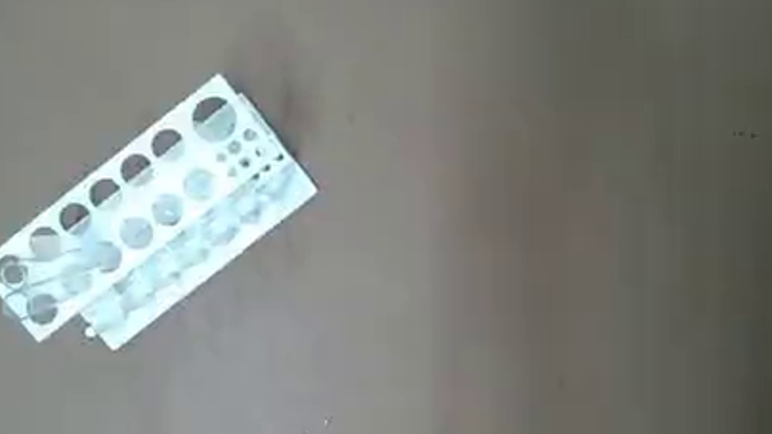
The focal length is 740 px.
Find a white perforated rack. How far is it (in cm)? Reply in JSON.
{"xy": [205, 180], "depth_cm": 51.8}
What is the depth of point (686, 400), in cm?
64.2
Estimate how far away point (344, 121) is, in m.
0.608
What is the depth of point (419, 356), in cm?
63.4
